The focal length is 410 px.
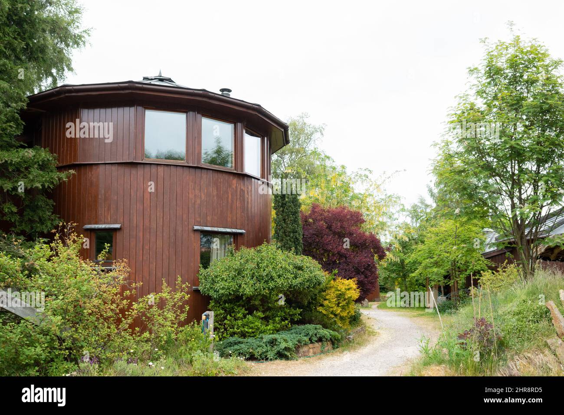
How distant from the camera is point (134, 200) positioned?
936cm

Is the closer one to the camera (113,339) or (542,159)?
(113,339)

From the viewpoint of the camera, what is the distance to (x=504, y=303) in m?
8.91

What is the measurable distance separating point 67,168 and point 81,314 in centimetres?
501

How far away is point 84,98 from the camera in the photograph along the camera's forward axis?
9477 mm

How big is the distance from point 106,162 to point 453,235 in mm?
14147

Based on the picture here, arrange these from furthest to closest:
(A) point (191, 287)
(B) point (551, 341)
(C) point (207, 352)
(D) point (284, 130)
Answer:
(D) point (284, 130), (A) point (191, 287), (C) point (207, 352), (B) point (551, 341)

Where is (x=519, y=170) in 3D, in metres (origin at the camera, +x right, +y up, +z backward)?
(6.36, 0.98, -11.05)

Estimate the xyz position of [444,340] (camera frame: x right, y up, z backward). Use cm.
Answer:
(281, -231, -714)

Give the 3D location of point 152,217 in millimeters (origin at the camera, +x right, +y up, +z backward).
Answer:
(-2953, -232, -9375)

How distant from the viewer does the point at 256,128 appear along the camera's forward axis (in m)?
11.7

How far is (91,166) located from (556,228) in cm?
1471

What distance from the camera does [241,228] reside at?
10.7 metres

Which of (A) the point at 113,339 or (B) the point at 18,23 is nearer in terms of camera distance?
(A) the point at 113,339

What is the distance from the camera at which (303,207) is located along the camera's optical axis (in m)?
18.5

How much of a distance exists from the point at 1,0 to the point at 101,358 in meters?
7.55

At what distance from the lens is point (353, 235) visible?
13.7m

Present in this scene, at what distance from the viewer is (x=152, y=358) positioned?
689cm

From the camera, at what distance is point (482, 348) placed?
6.43 m

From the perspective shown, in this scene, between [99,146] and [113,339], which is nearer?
[113,339]

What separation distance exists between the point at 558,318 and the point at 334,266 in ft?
24.8

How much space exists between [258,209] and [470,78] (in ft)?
24.0

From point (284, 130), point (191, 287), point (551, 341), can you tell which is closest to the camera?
point (551, 341)
